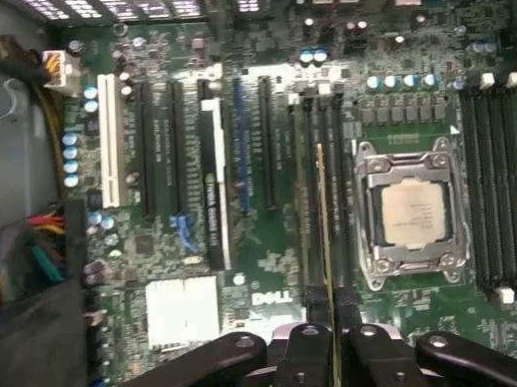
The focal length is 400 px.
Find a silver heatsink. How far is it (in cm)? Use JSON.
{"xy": [183, 307], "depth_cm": 25.3}
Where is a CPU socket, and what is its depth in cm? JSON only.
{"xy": [413, 211], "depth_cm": 27.1}
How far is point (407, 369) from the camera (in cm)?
9.3
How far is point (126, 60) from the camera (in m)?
0.268
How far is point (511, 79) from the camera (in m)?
0.272
